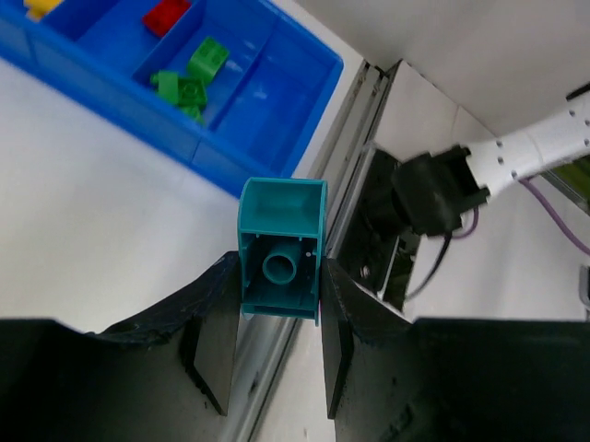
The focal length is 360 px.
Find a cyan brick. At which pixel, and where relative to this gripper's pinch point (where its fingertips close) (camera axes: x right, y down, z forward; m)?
(281, 241), offset (0.001, -0.010, -0.009)

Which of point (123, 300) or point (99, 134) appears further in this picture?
point (99, 134)

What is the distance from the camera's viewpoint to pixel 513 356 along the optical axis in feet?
0.104

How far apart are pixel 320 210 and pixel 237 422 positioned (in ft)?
0.981

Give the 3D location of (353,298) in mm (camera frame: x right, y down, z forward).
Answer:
(16, 20, 96)

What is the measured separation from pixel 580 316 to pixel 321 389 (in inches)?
21.11

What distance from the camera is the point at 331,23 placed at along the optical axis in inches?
22.96

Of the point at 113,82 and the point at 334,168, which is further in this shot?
the point at 334,168

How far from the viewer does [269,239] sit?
14.6cm

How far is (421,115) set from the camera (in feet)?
1.916

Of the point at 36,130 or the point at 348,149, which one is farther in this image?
the point at 348,149

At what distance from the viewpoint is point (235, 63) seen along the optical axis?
1.480ft

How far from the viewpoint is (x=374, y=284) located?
17.90 inches

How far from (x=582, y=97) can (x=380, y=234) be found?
0.883 feet

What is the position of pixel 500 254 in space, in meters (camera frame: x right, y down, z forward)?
(0.334, 0.049, 0.586)

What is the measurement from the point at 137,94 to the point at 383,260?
33.7 cm

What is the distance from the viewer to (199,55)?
0.411 m

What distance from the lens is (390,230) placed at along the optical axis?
450 millimetres
